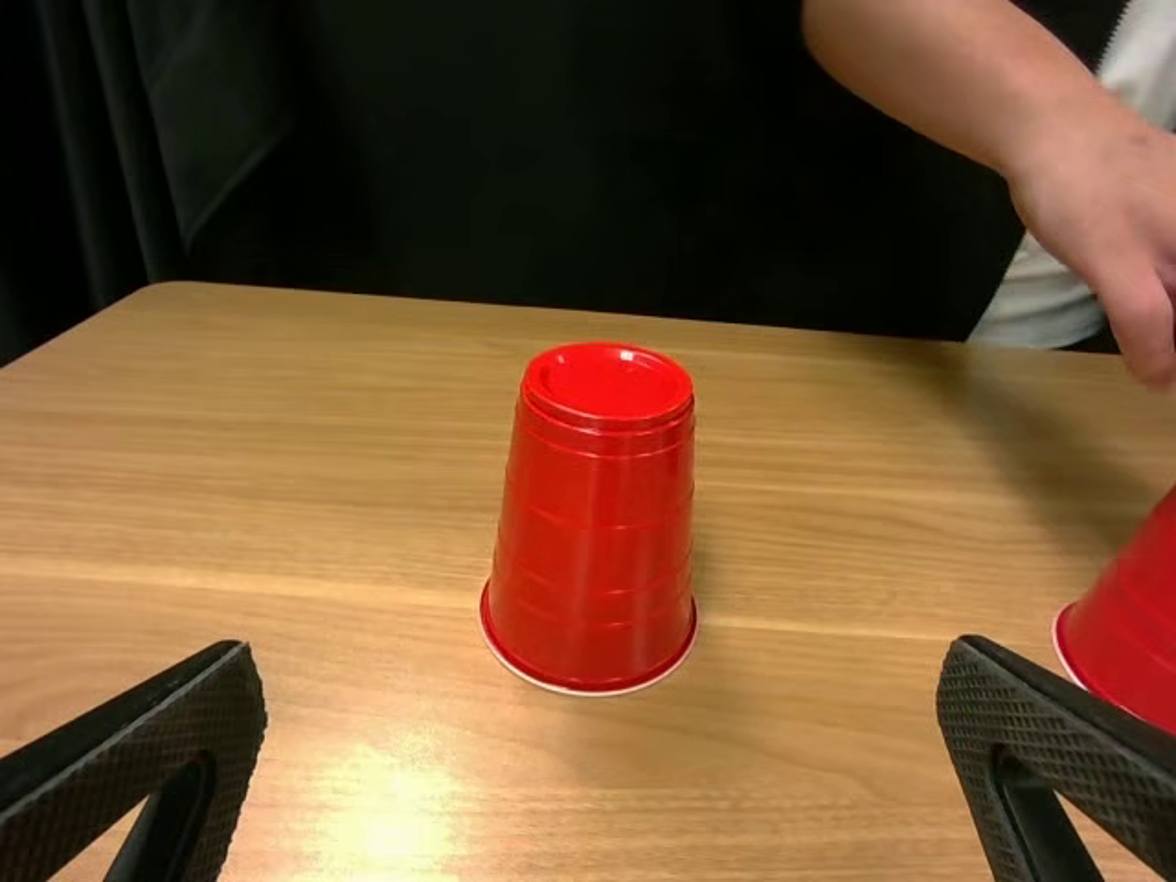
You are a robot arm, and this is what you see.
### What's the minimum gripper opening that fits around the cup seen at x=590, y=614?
7.2 centimeters.

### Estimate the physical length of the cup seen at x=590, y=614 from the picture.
13.5 centimeters.

